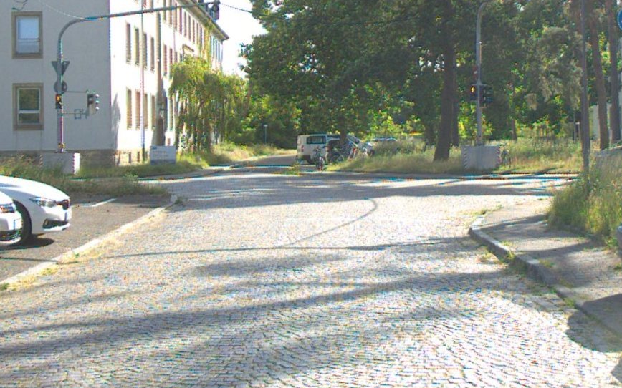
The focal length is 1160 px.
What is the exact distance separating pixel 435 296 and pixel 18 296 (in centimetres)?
462

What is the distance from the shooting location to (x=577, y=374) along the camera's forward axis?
7.90 metres

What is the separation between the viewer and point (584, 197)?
18.7 meters

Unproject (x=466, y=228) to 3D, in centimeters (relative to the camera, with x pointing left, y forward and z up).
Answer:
(-277, 2060, -59)

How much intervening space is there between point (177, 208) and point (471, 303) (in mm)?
18123

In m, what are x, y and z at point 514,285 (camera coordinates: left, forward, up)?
(-2.23, 12.70, -0.95)

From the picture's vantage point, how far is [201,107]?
77886mm

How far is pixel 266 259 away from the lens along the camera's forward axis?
15238mm

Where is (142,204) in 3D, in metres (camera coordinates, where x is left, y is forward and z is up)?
(4.10, 28.35, -0.24)

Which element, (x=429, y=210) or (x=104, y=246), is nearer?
(x=104, y=246)

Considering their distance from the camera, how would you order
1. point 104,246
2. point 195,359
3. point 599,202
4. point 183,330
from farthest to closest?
1. point 104,246
2. point 599,202
3. point 183,330
4. point 195,359

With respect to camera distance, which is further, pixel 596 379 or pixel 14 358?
pixel 14 358

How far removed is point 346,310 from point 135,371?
3080mm

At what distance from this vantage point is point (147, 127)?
70.0 m

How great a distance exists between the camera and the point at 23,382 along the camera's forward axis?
7.71 m

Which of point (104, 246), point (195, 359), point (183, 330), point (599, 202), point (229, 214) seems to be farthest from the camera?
point (229, 214)

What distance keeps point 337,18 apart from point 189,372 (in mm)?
57537

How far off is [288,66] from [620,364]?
6300cm

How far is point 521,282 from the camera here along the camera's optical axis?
1289cm

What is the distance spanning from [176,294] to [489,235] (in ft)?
22.9

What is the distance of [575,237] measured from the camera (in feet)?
54.8

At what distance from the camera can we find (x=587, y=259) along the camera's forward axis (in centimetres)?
1377

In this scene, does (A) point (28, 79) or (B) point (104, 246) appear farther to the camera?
(A) point (28, 79)
